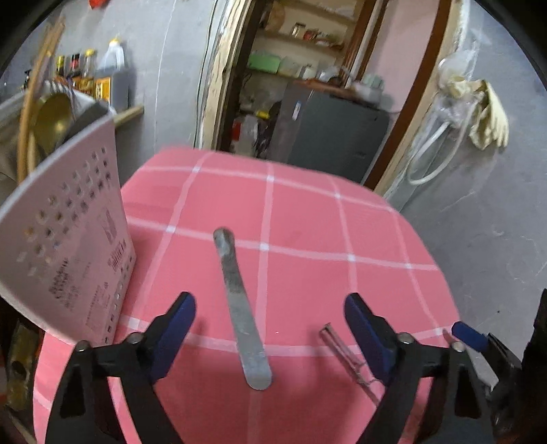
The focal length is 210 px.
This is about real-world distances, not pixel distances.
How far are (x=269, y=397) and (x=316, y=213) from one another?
0.215 m

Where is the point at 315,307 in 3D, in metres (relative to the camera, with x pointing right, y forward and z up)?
(0.042, 0.188, -0.065)

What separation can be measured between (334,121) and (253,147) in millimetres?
754

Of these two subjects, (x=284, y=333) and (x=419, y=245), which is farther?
(x=419, y=245)

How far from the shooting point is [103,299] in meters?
0.108

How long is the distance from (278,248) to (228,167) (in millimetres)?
142

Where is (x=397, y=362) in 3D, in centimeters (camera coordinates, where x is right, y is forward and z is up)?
(4.9, 6.0, -4.8)

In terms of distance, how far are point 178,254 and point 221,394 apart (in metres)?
0.133

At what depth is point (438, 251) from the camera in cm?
57.9

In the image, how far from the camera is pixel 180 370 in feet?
0.400

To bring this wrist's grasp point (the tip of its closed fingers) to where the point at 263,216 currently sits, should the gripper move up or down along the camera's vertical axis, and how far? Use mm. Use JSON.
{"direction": "up", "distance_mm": 60}

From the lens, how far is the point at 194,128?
56.8 centimetres

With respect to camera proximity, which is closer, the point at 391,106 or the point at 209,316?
the point at 209,316

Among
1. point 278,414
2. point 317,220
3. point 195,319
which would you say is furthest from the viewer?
point 317,220

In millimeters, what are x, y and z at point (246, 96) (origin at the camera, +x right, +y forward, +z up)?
(-206, 1548, 1244)

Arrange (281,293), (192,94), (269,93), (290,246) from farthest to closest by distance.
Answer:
(269,93)
(192,94)
(290,246)
(281,293)

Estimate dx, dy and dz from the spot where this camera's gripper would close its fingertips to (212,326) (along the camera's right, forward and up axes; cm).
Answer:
(-4.6, 2.3, -3.6)

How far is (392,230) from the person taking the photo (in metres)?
0.283

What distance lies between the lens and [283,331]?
0.541ft

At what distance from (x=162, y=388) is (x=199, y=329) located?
5.8 cm

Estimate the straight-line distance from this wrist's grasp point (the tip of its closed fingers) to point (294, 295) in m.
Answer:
0.069

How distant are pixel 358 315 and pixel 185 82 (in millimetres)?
675

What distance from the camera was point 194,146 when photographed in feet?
2.011

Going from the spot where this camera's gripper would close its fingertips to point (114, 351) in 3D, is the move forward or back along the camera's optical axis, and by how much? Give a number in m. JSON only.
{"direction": "back", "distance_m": 0.075}

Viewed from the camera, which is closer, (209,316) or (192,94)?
(209,316)

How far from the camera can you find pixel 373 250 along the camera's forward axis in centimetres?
25.0

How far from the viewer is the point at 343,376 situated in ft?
0.466
